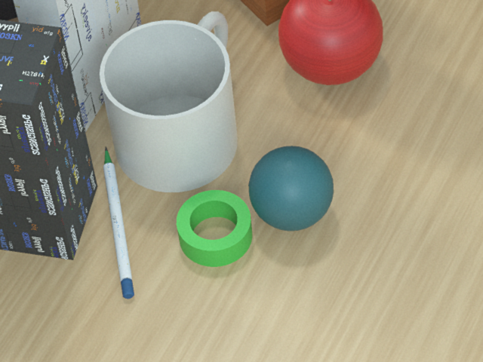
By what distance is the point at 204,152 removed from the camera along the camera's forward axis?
1.07 m

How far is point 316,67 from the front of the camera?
3.634 ft

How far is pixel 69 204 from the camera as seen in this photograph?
1.04m

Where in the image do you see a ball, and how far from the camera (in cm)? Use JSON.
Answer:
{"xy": [290, 188], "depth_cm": 103.1}

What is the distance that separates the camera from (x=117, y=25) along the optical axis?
1.13 m

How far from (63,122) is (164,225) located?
11.8 cm

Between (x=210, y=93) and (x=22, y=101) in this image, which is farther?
(x=210, y=93)

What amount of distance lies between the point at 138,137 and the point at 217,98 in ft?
0.20

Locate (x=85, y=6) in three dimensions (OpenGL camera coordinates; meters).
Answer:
(-0.105, 0.118, -1.072)

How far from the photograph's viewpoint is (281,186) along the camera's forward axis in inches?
40.61

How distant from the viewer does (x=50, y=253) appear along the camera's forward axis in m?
1.07

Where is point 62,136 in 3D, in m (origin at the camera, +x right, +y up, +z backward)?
(-0.113, 0.028, -1.006)

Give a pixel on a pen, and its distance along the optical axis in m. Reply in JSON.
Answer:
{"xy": [118, 228], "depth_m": 1.074}

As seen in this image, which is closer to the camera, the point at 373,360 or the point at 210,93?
the point at 373,360

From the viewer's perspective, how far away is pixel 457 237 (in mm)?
1061

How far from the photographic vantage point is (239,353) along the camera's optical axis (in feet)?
3.34

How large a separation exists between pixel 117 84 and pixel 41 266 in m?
0.14

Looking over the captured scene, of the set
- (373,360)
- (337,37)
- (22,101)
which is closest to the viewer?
(22,101)

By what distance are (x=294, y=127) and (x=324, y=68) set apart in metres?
0.05
